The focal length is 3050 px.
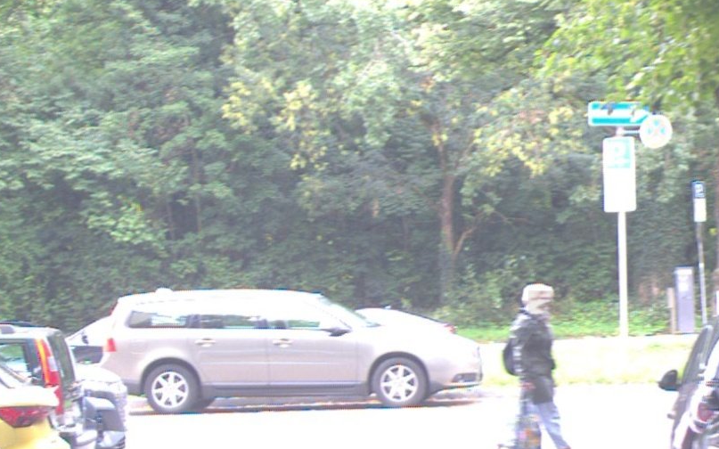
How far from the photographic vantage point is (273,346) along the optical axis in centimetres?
3749

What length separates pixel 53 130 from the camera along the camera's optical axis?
76168 millimetres

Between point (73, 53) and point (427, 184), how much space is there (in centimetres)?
990

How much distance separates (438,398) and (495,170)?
40889mm

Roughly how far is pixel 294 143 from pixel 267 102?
124cm

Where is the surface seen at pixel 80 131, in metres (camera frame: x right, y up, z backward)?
(-6.81, 2.26, -75.16)

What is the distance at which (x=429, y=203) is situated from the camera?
255ft

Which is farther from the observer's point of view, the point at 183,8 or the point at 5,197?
the point at 183,8

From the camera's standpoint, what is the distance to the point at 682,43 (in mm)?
27340

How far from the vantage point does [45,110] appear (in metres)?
76.6

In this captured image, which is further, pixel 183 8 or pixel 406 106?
pixel 183 8

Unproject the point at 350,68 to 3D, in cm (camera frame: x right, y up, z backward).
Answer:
(-20, 362, -7152)

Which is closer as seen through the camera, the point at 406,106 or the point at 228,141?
the point at 406,106

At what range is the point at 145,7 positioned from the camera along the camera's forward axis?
257 feet

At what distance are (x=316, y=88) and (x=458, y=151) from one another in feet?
14.0

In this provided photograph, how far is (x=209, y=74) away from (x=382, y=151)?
16.3 ft

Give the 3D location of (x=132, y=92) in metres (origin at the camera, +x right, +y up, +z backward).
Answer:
(-5.79, 3.36, -78.36)

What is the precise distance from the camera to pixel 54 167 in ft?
249

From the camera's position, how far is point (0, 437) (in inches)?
753

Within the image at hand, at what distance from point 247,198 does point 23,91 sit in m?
6.29

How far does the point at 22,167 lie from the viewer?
74.6 meters
